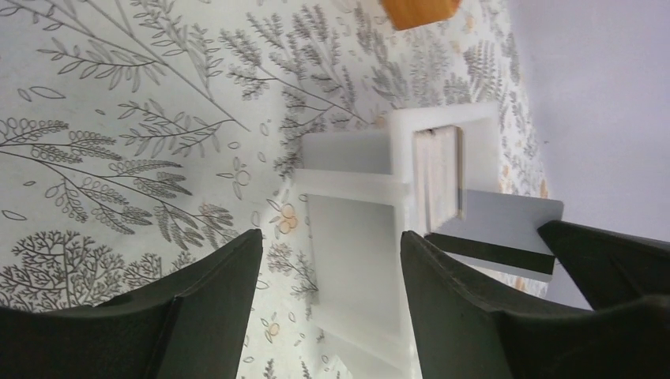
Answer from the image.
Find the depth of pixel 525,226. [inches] 8 inches.
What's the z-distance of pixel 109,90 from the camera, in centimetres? 13 centimetres.
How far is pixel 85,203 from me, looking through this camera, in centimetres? 13 centimetres.
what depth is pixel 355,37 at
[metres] 0.23 metres.
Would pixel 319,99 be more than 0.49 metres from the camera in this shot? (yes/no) No.
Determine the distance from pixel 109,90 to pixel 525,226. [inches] 9 inches.
